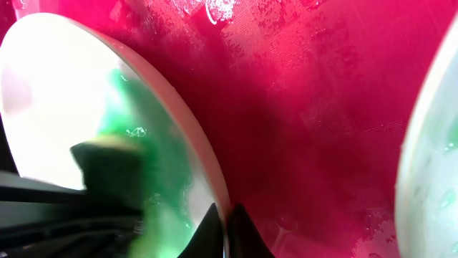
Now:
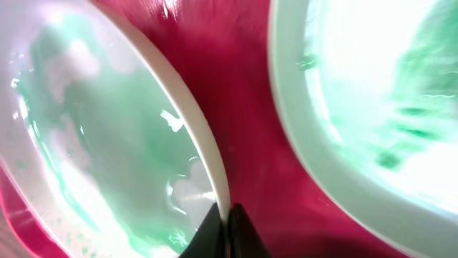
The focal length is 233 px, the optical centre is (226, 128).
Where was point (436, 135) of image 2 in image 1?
out of view
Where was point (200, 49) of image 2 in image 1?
[254, 74]
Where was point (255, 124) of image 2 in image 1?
[327, 196]
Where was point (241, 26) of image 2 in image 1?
[329, 45]
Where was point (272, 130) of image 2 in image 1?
[356, 211]
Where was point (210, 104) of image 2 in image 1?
[260, 154]
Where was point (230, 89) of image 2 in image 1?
[295, 140]
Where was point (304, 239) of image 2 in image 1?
out of view
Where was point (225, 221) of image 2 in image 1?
on the gripper
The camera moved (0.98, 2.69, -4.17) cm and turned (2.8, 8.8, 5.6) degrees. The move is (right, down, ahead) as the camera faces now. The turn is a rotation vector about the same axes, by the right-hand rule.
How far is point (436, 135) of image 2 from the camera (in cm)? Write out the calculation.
Match in image 1: out of view, so can't triangulate
Estimated depth ≈ 9.2 cm
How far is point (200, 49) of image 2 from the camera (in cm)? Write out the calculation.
Match in image 1: (254, 74)
Lens distortion: small
With the camera's turn undone = (254, 74) rotated by (-2.8, -8.8, -5.6) degrees = (213, 85)
Disparity in y = 85 - 49 = 36 px
Pixels from centre = 85 - 128 = -43 px
Depth = (focal length · move down - pixels from centre · move ahead) / disparity = (233 · 2.69 - (-43) · (-4.17)) / 36 = (626.77 - 179.31) / 36 = 447.46 / 36 = 12.4 cm
